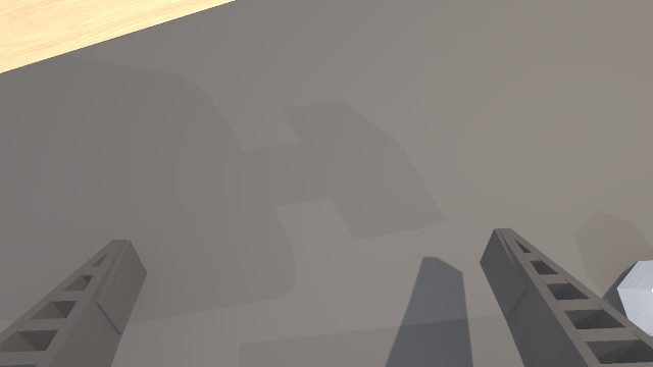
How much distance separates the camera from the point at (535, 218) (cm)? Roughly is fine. 14 centimetres.
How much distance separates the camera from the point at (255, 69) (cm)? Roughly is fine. 14 centimetres.
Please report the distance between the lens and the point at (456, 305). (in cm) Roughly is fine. 13 centimetres.
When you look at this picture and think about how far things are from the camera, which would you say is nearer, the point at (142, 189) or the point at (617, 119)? The point at (142, 189).
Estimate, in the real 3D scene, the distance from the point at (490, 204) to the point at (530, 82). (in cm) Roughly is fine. 6 centimetres.
